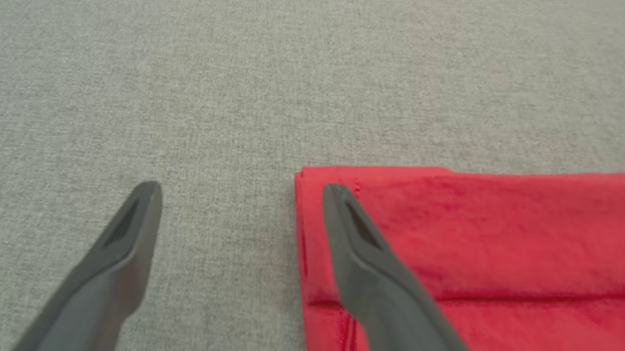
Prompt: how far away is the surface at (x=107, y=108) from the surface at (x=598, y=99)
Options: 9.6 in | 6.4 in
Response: 9.6 in

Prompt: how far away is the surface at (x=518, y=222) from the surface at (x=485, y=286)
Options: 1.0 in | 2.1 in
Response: 1.0 in

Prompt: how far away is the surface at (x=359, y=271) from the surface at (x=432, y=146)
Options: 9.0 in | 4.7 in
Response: 4.7 in

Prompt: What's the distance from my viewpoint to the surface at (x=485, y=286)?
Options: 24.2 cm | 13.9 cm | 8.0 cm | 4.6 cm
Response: 13.9 cm

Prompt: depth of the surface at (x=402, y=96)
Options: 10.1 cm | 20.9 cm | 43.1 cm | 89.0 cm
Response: 20.9 cm

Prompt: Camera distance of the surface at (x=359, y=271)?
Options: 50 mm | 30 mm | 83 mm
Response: 83 mm

